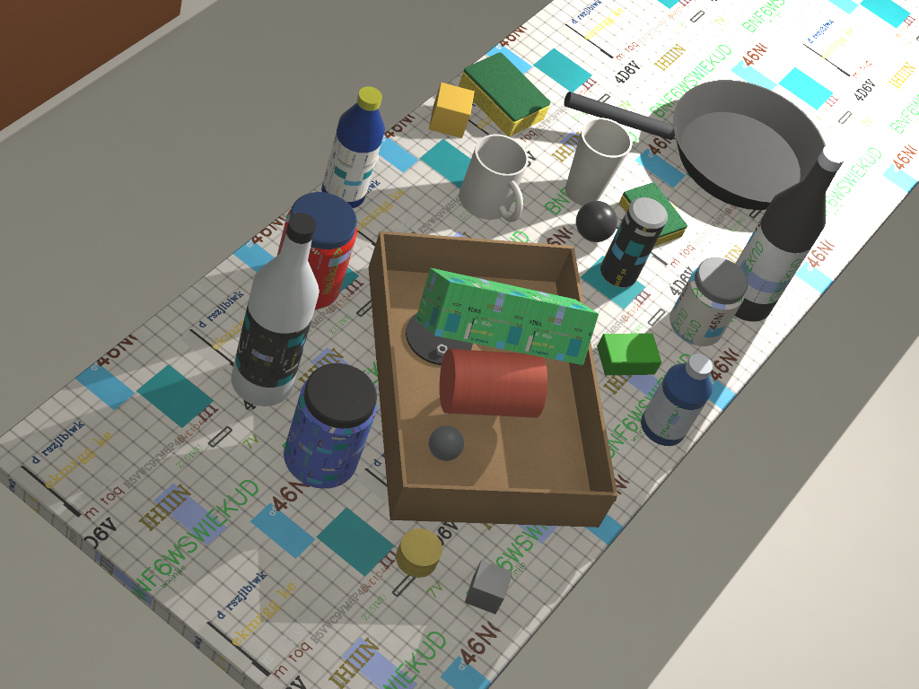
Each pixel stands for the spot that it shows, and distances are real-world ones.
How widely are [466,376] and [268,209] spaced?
48.43 inches

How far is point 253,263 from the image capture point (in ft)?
7.190

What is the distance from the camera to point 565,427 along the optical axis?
2152mm

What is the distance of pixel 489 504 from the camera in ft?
6.584

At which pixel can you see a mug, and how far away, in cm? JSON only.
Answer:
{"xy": [493, 383], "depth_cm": 204.2}

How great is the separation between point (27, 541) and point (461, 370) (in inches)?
37.82

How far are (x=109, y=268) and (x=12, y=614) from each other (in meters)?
0.692

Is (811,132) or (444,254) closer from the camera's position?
(444,254)

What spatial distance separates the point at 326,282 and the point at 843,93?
0.991m

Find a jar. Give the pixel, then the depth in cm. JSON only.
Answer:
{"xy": [709, 301], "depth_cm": 221.5}

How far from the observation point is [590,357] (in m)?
2.134

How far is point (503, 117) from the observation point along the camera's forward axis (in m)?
2.423

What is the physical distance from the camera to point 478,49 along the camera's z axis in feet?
11.699

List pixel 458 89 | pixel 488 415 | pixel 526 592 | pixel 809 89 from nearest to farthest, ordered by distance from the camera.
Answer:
pixel 526 592 < pixel 488 415 < pixel 458 89 < pixel 809 89

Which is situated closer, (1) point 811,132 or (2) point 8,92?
(1) point 811,132

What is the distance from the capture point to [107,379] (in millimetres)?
2036

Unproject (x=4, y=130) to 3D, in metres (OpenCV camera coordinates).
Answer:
(-0.836, -0.393, 3.134)

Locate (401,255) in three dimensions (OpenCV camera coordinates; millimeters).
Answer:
(-75, -116, 2212)

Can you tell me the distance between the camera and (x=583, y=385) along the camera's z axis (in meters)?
2.151
